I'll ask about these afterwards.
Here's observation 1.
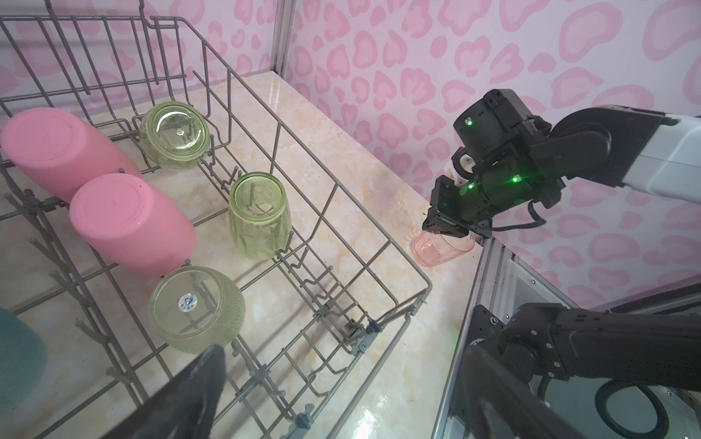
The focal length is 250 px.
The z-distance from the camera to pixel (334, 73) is 0.654 meters.
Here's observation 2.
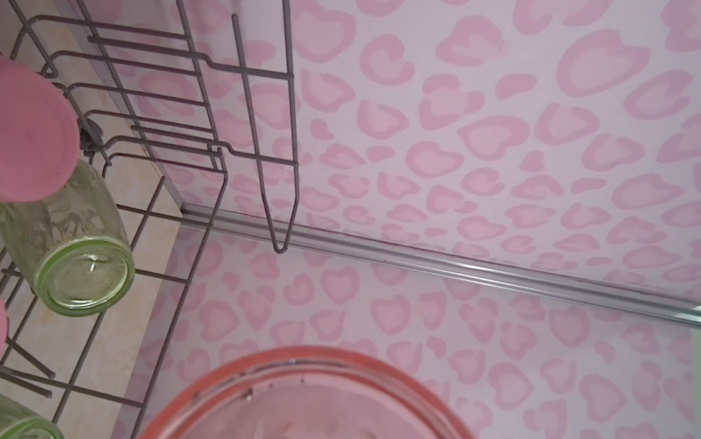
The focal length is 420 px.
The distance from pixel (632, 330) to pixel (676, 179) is 0.349 meters.
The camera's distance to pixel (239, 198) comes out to 0.732 meters.
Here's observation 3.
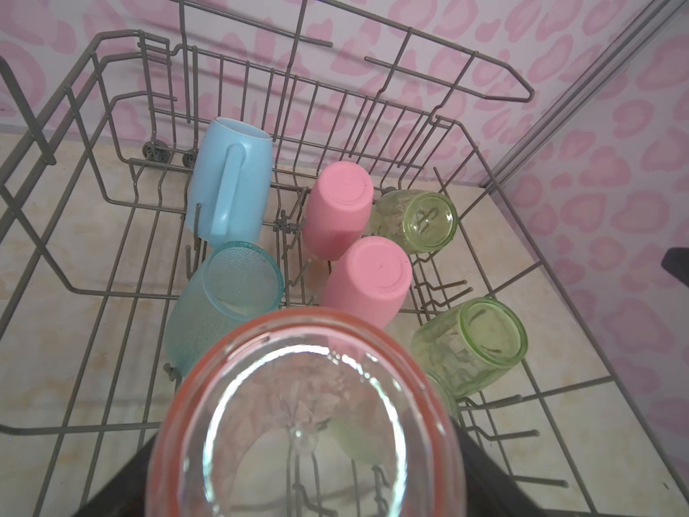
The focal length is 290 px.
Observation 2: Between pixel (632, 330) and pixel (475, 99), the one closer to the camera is pixel (475, 99).
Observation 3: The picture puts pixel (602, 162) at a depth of 0.615 meters.
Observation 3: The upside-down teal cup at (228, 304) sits 0.177 meters from the camera.
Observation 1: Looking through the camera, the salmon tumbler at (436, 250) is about 0.459 meters away.
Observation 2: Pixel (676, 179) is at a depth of 0.550 meters.
